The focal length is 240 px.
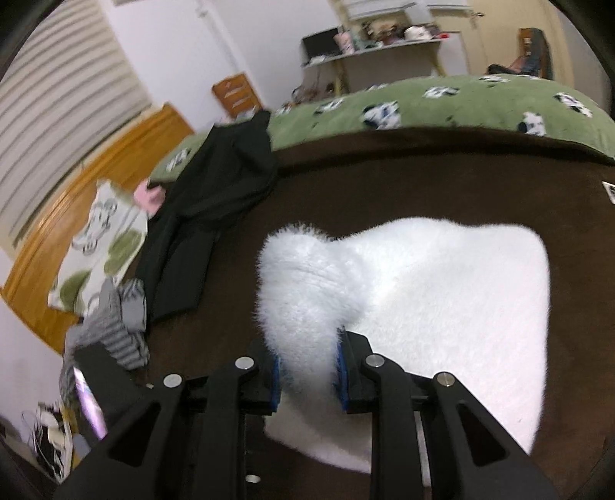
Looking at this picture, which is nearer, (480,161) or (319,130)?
(480,161)

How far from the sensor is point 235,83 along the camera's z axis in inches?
60.81

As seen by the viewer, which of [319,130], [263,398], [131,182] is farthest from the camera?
[131,182]

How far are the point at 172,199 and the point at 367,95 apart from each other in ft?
2.188

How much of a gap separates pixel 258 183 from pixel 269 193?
42 mm

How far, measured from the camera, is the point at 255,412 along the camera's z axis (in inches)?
2.59

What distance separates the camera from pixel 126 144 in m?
0.894

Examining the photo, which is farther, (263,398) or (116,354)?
(116,354)

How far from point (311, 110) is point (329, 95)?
107.3cm

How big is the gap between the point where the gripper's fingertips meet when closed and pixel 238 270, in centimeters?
34.6

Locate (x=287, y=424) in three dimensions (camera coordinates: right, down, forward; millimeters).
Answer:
(-22, 187, 215)

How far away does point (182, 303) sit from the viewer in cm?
42.4

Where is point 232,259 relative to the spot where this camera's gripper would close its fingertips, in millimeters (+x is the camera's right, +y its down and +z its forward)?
(-157, -29, 351)

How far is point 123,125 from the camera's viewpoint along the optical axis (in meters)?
0.912

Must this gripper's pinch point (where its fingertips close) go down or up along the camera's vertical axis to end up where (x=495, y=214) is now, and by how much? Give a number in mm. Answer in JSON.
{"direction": "up", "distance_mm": 103}

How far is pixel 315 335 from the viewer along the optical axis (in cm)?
8.6

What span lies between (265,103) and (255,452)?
7.802ft

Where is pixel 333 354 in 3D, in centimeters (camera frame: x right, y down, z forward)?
(1.0, 3.8, 8.5)

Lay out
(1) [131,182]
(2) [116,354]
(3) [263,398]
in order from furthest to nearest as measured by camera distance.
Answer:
(1) [131,182]
(2) [116,354]
(3) [263,398]

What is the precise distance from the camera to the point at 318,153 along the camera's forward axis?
0.553m

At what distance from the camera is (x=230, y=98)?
153.2cm

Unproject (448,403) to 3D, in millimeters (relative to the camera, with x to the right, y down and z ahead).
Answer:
(42, 44, 51)

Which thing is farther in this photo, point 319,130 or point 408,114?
point 319,130

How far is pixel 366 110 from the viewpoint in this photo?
0.477m

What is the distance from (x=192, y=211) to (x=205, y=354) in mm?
342

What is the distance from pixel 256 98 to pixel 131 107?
1.166 metres

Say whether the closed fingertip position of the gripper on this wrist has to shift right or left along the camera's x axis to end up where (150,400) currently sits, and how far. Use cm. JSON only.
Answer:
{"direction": "left", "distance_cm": 5.0}
